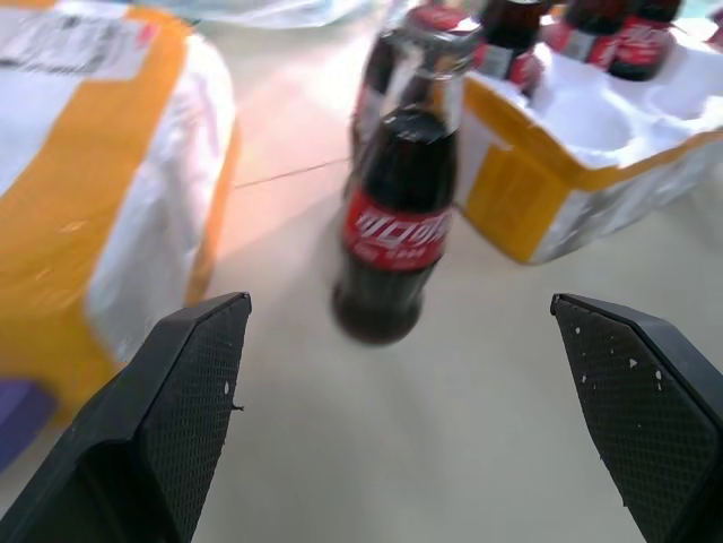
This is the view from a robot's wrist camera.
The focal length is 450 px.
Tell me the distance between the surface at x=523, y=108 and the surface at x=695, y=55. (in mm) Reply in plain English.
221 mm or so.
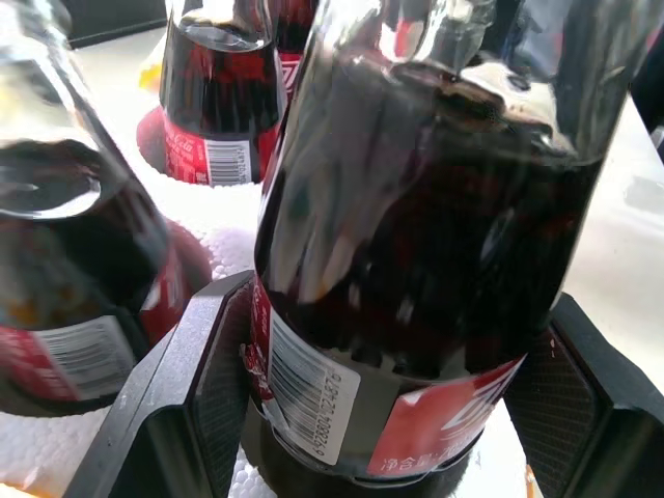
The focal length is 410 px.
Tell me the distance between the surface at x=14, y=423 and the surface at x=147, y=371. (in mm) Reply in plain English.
66 mm or so.
